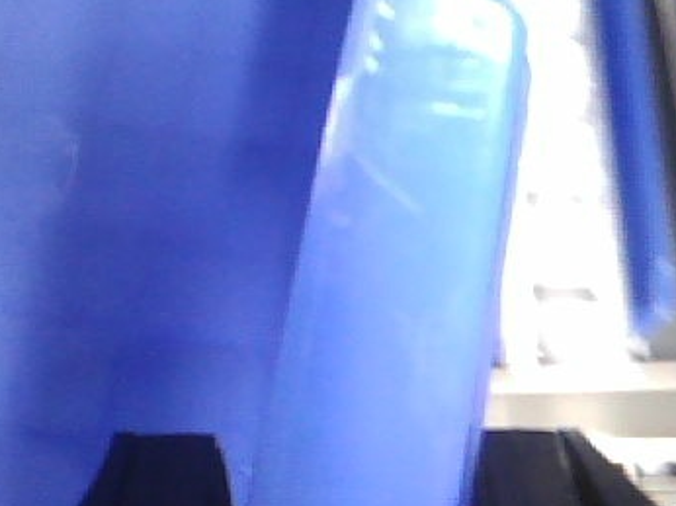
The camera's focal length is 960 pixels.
- Camera-to-spot at (x=376, y=223) range?
- About 10.0 cm
- How far is the spot at (x=594, y=126) from me, looking through this camera?
- About 34.7 cm
- Distance between the spot at (x=276, y=223) and the spot at (x=174, y=260) please
- About 3.1 cm
- Depth estimate for the spot at (x=174, y=260), please.
- About 27.3 cm
